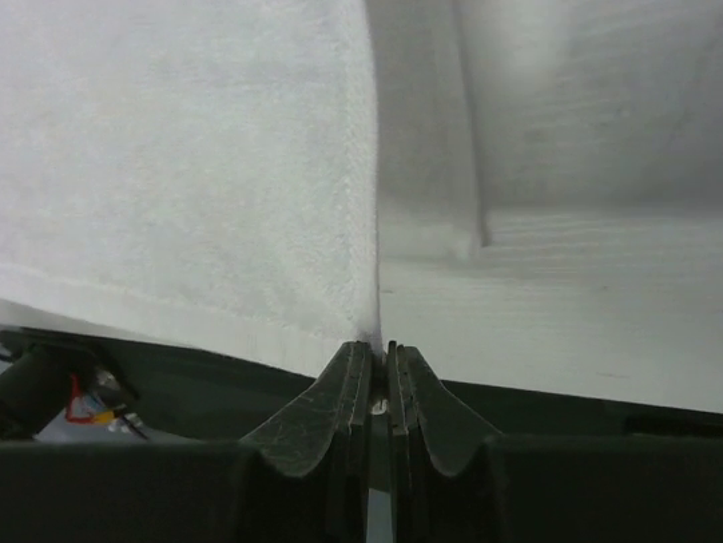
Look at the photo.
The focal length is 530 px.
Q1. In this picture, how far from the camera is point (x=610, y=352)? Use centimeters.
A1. 18.9

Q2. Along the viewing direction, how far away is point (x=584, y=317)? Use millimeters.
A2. 185

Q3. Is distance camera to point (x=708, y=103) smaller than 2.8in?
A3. No.

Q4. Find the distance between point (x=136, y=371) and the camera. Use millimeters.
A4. 440

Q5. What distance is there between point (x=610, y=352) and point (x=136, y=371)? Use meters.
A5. 0.378

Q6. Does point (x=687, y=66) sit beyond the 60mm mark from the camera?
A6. Yes.

